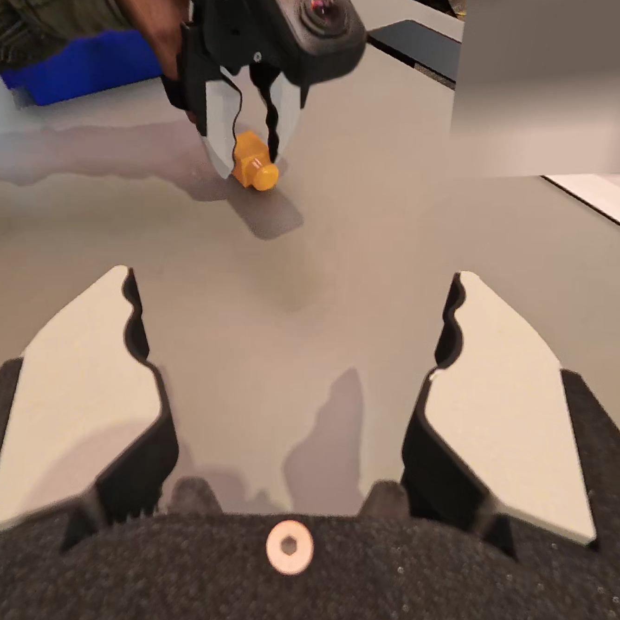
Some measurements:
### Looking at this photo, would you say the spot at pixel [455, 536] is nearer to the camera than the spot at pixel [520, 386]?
yes

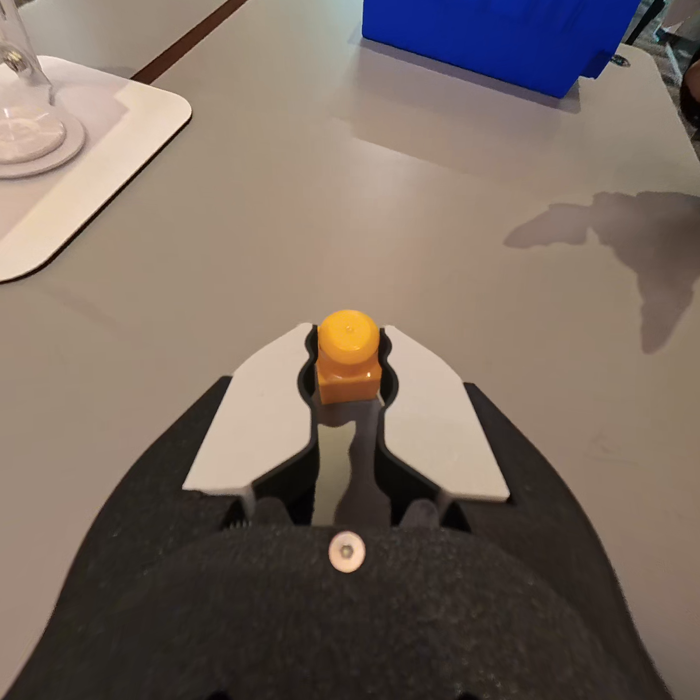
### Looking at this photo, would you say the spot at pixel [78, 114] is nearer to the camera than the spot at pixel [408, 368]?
no

